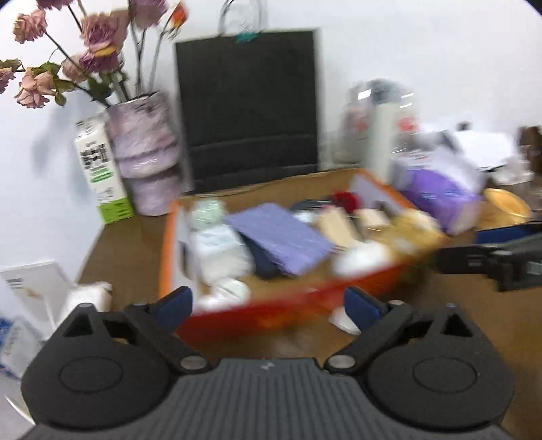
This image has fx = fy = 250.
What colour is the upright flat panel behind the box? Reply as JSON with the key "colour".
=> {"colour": "black"}
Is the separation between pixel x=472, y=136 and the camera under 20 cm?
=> nope
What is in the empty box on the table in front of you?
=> The box isn't empty; it holds a mix of small items.
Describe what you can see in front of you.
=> An open box full of assorted small items sits on a brown table, with a black panel standing behind it. To the left is a vase of flowers next to a white and green carton, and more clutter is on the right. Your dark gripper fingers are in the foreground.
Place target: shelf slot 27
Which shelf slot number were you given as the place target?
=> Slot 27
